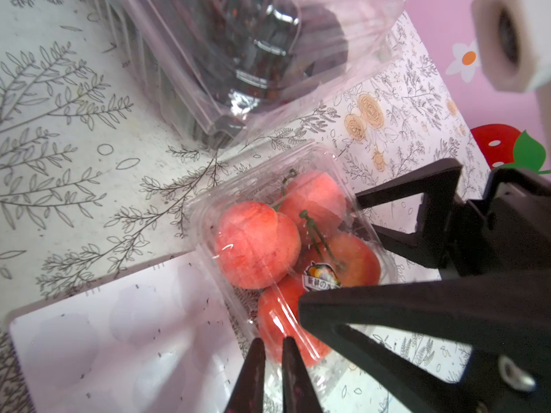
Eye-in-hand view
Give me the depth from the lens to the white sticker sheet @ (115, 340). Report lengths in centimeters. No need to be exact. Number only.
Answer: 9
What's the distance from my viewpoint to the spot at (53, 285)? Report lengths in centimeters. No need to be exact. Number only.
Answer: 9
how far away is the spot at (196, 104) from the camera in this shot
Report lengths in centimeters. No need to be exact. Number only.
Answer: 8
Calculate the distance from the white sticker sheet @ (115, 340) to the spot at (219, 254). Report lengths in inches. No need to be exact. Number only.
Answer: 2
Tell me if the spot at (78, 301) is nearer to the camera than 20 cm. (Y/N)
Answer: Y.
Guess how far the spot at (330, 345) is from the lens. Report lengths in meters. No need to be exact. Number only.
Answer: 0.10
